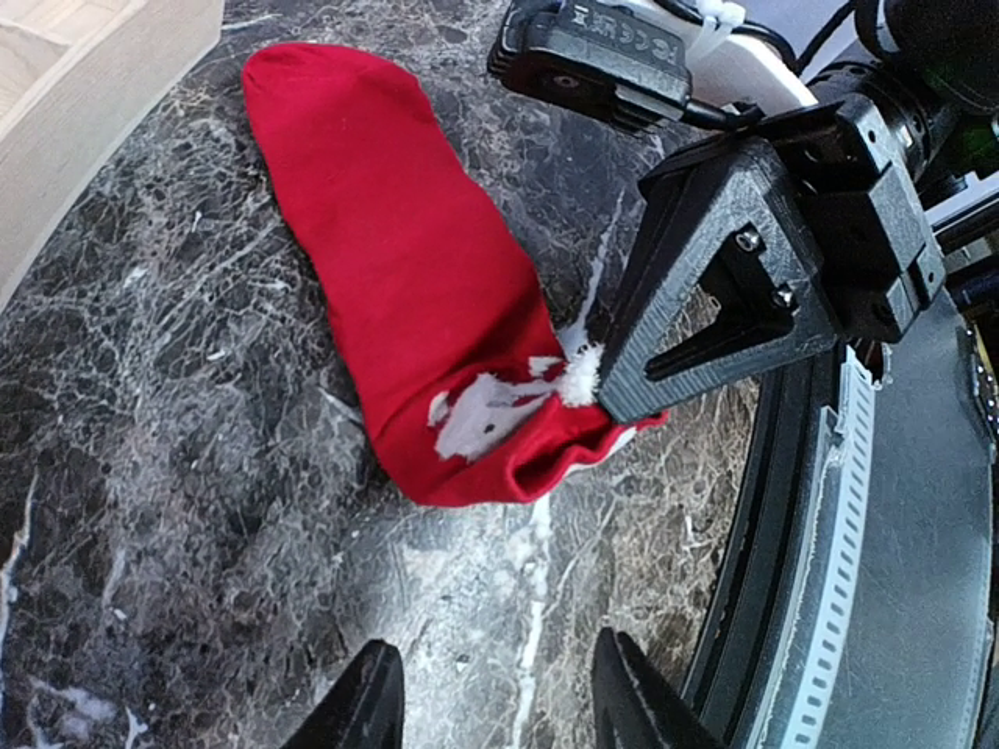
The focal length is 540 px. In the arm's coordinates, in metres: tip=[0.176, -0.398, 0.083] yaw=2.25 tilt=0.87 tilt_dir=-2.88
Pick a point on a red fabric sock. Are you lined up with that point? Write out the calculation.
Red fabric sock: at (439, 315)
Going straight down, the gripper lands at: (393, 621)
Error right in the image: about 0.010 m
Error up in the image: about 0.100 m
Image right, in the arm's axes = (cos(yaw), sin(yaw)) = (cos(2.25), sin(2.25)) = (-0.628, 0.778)
Image up, in the arm's axes = (-sin(yaw), cos(yaw)) = (-0.778, -0.628)
Move = error right * image right + error up * image up = 0.010 * (-0.628, 0.778) + 0.100 * (-0.778, -0.628) = (-0.084, -0.055) m
Goal = tip + move = (0.176, -0.398) + (-0.084, -0.055) = (0.092, -0.453) m
Length of the move = sqrt((-0.084)^2 + (-0.055)^2) = 0.100 m
Lined up (within 0.02 m)? 0.100 >= 0.02, so no
